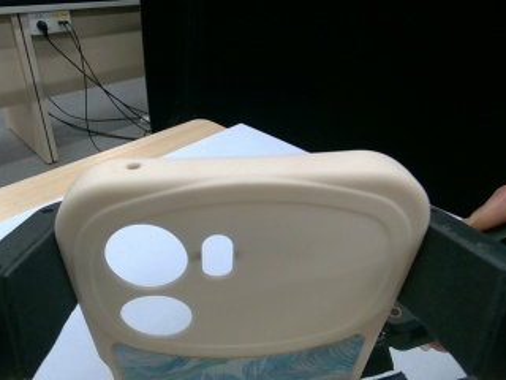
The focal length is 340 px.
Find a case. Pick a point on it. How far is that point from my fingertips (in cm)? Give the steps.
Where the fingertips would meet: at (235, 213), depth ≈ 11.4 cm
Case: at (244, 238), depth ≈ 7.8 cm
Forward = object depth - fingertip depth = 7.8 - 11.4 = -3.6 cm
Right of the fingertips ≈ -0.1 cm
Down from the fingertips ≈ 0.3 cm
Distance = √(forward² + right² + down²) = √((-3.6)² + (-0.1)² + 0.3²) = 3.6 cm
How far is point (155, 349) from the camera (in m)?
0.094
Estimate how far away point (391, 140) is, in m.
0.889
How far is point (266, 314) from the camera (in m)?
0.088
